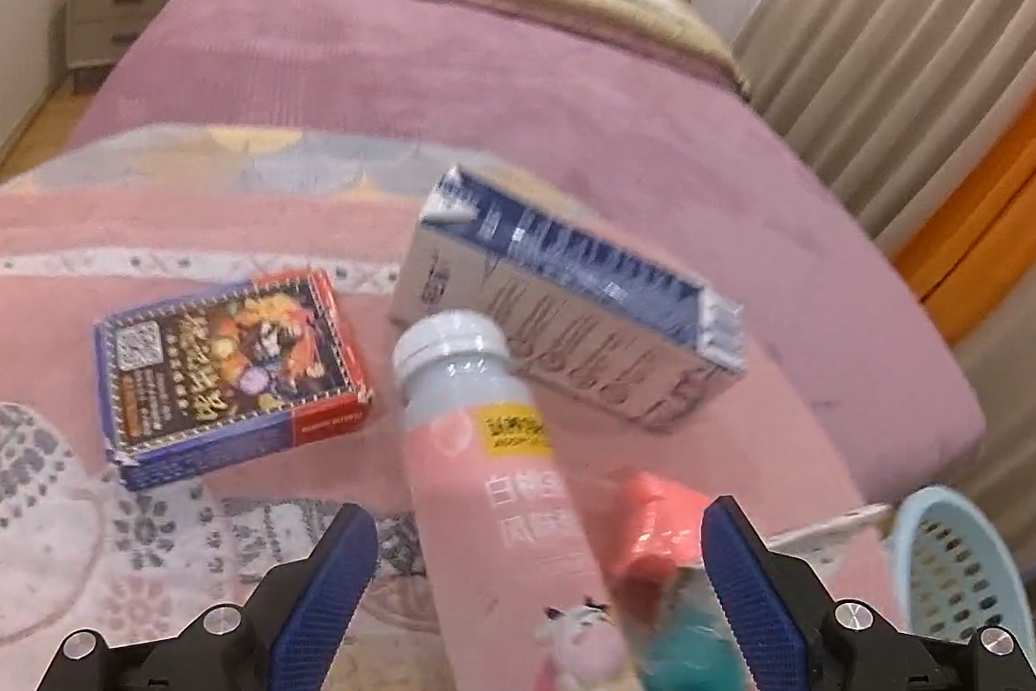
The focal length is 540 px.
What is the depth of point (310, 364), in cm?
16.6
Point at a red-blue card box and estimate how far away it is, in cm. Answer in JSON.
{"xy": [233, 368], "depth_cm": 15.4}
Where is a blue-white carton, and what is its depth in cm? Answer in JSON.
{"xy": [586, 308], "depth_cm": 19.0}
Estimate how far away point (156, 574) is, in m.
0.125
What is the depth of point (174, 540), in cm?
13.3
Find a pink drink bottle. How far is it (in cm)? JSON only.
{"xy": [531, 570], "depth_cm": 12.9}
